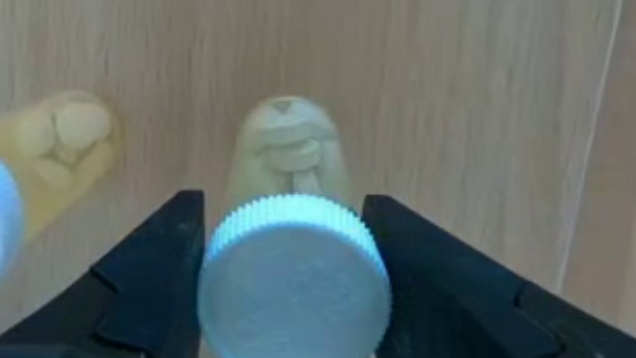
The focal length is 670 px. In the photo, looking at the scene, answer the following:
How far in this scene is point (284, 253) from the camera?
82 millimetres

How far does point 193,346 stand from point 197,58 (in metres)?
0.09

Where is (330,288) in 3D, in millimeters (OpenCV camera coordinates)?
(1, 13, 84)

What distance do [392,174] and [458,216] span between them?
18 mm

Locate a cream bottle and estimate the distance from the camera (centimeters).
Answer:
(291, 274), 8.3 centimeters

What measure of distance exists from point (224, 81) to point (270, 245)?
87 mm

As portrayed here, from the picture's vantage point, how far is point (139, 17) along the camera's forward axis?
0.16m

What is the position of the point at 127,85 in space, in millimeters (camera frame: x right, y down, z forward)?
(-48, -23, 161)

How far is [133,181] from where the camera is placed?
169 millimetres

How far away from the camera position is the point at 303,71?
159 millimetres

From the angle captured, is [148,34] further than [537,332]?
Yes

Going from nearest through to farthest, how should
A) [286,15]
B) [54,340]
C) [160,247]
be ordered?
[54,340], [160,247], [286,15]

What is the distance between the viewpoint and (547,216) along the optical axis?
16.3 cm

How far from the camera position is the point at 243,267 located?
82mm

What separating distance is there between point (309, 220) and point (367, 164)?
0.271 feet

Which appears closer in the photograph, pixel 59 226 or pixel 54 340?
pixel 54 340

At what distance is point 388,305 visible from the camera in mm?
86

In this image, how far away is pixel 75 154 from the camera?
14.3 cm
